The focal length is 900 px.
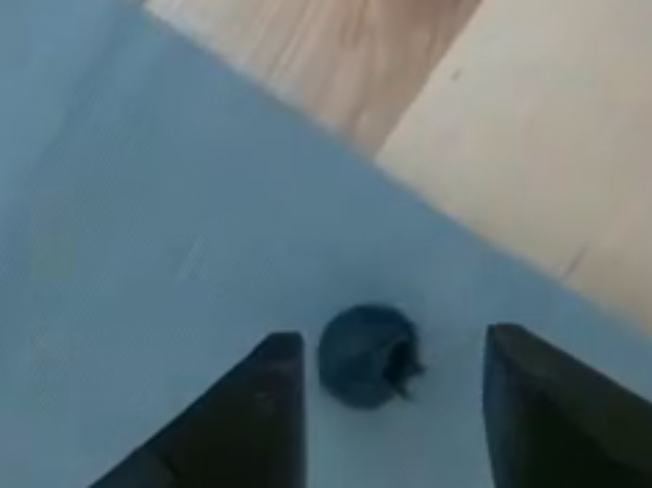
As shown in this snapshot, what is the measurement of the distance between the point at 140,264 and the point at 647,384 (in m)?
0.081

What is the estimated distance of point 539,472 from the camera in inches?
3.40

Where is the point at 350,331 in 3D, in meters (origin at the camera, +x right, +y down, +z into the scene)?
(0.004, 0.013, 0.139)

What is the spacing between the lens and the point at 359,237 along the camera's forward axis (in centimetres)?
14.0

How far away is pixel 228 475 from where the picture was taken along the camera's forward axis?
6.9 cm

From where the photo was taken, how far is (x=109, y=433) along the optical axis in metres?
0.140

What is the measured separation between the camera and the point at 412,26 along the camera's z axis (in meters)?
0.141

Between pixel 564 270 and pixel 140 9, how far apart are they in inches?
3.07

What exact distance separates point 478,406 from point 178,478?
79 mm

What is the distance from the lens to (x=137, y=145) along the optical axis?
0.458ft

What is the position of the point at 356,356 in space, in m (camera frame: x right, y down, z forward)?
(0.004, 0.017, 0.138)

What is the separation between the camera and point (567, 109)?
0.141 metres

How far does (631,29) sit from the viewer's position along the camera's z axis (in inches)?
5.53

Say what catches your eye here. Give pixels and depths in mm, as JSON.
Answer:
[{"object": "tiny dark blue berry", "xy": [373, 361], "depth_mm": 138}]

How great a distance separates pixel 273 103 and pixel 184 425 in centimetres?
7.2
